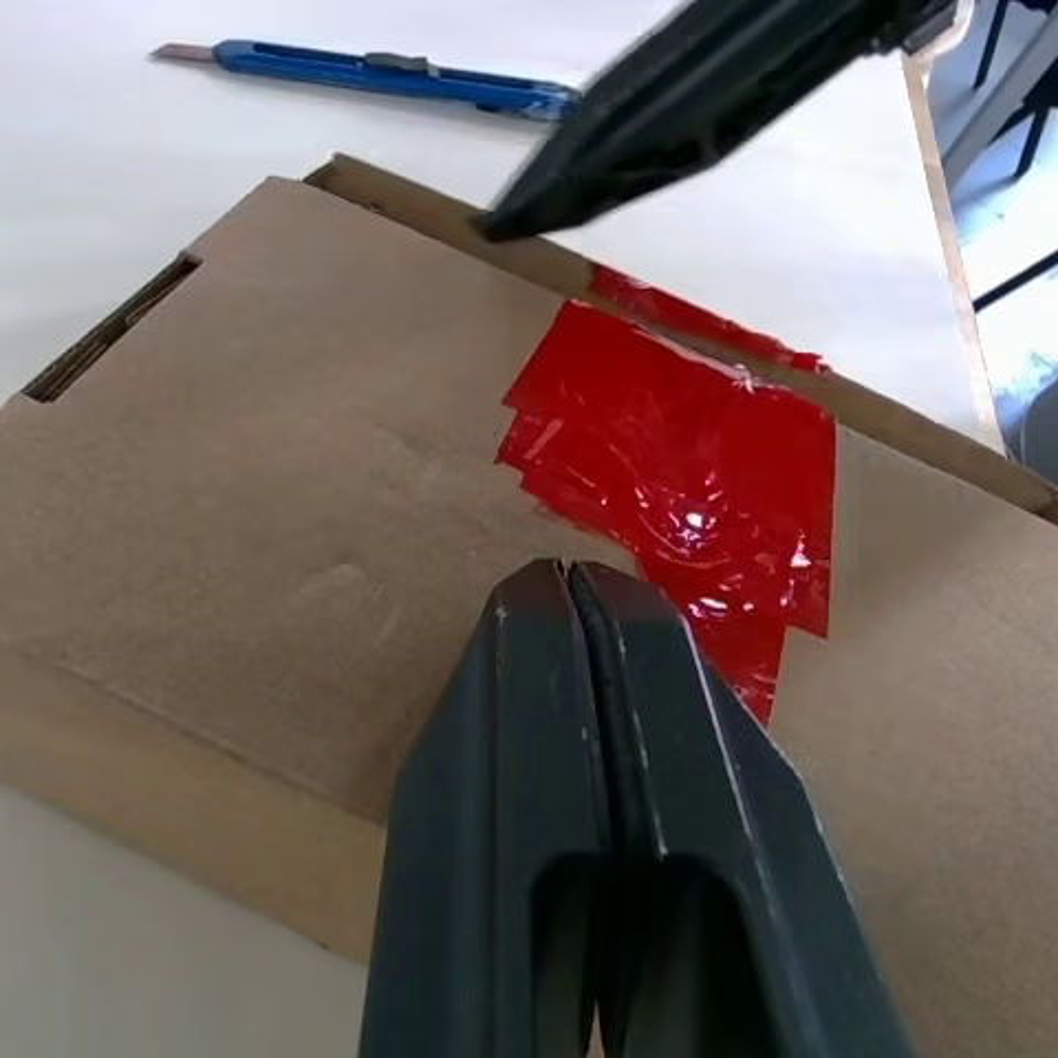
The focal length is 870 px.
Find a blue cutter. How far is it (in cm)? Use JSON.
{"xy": [391, 76], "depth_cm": 27.9}
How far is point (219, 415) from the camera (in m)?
0.108
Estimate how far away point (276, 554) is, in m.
0.096
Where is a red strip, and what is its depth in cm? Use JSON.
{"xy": [699, 463], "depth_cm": 12.6}
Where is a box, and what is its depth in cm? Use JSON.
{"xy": [181, 596], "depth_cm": 9.0}
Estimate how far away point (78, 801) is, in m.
0.114
